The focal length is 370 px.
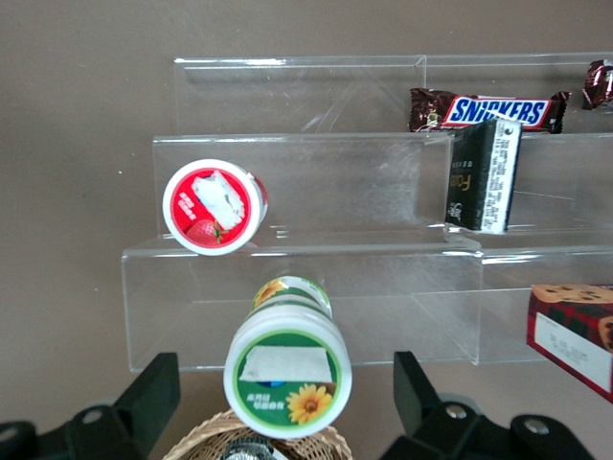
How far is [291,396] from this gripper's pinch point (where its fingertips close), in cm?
1.7

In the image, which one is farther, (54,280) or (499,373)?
(499,373)

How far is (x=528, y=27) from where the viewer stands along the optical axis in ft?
1.21

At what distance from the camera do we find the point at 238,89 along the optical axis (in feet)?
1.20

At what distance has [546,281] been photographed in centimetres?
24.0

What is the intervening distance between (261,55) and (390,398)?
0.39 meters

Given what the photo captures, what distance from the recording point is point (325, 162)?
29.1 centimetres

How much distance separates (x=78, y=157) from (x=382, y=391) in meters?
0.40

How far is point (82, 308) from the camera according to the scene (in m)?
0.38

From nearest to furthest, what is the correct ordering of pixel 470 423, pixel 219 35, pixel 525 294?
1. pixel 470 423
2. pixel 525 294
3. pixel 219 35

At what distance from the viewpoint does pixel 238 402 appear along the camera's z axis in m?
0.15

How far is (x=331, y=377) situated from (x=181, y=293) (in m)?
0.12

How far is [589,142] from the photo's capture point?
0.36 meters

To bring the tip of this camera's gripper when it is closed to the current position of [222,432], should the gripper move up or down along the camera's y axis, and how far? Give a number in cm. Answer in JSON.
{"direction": "down", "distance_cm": 14.3}

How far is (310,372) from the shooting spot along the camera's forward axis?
15.4 centimetres

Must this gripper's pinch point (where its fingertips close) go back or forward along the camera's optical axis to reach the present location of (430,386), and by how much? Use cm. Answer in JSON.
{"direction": "back", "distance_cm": 4.2}

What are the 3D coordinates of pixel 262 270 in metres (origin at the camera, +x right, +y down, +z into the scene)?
(-0.031, 0.026, 0.235)

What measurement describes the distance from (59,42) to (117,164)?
4.97 inches

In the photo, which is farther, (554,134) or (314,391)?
(554,134)

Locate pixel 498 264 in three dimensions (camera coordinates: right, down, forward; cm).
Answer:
(12.3, 2.2, 24.0)

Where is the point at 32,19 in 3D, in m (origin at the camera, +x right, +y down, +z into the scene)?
(-0.267, -0.202, 0.351)

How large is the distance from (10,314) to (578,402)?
2.057 ft

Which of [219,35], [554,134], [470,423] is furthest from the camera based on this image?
[219,35]

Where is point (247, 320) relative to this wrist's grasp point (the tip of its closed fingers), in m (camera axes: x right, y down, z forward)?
(-0.019, -0.013, 0.012)

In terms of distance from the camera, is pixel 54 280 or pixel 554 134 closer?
pixel 554 134

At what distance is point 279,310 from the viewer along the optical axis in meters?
0.16

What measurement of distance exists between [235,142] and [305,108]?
0.11m
